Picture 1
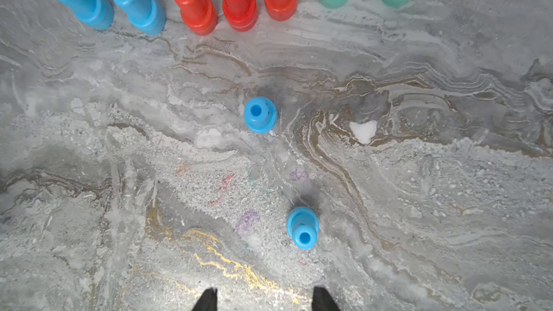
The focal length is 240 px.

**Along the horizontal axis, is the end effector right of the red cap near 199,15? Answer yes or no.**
Yes.

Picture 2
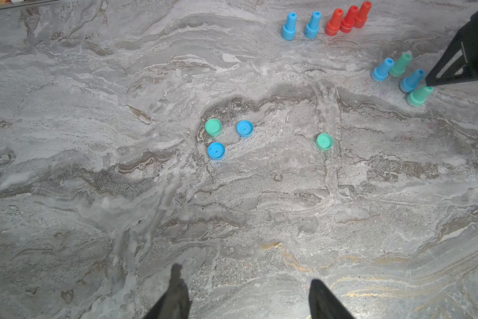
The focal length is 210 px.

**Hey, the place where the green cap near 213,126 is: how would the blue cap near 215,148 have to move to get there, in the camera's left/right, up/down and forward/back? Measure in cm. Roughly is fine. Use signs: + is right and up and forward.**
[+0, +3, +1]

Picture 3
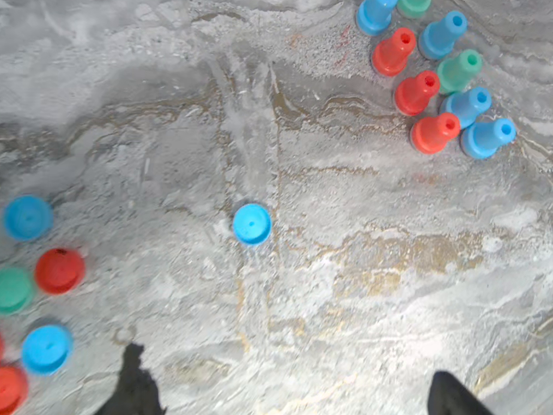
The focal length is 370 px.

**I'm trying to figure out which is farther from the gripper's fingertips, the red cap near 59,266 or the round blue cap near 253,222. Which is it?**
red cap

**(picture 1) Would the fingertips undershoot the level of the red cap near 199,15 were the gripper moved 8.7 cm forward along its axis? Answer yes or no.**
Yes.

